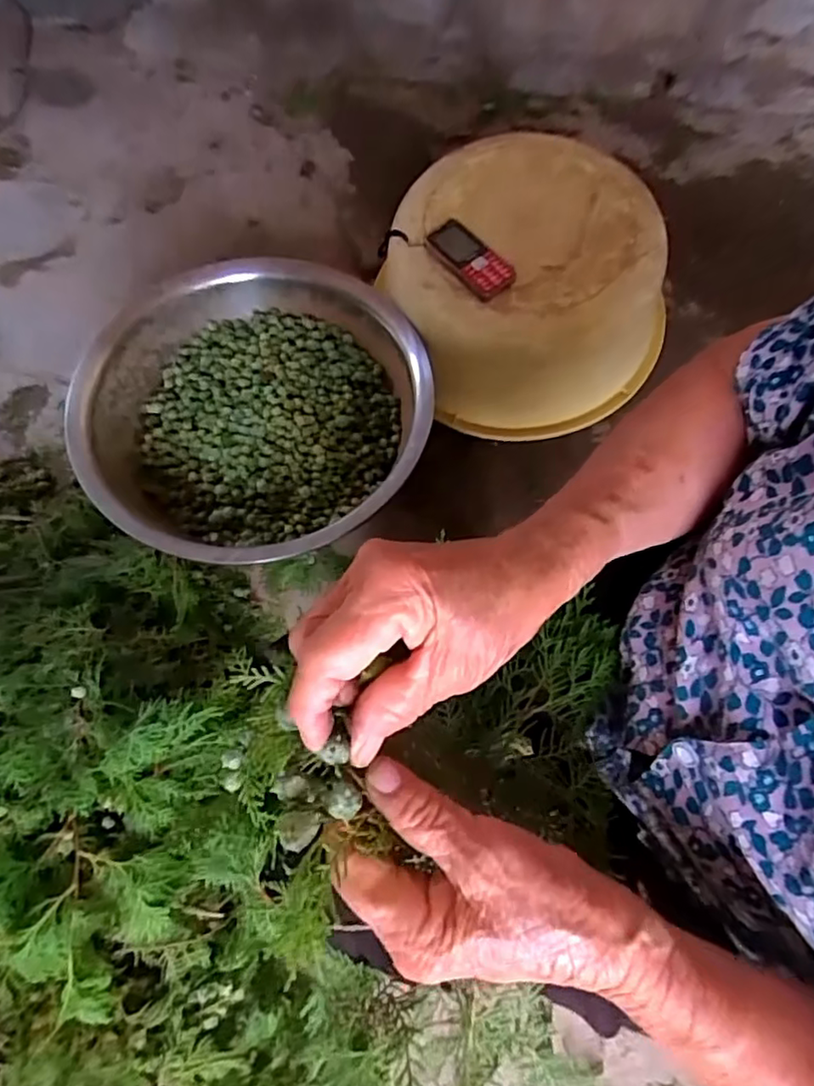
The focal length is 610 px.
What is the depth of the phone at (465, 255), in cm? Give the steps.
Opposite edges: (438, 226), (504, 292)
True size across the line of sight ≈ 11.9 cm
Size in pixels = √((504 - 438)² + (292 - 226)²) = 93 px
Depth = focal length · true size / size in pixels = 610 · 11.9 / 93 = 78.1 cm
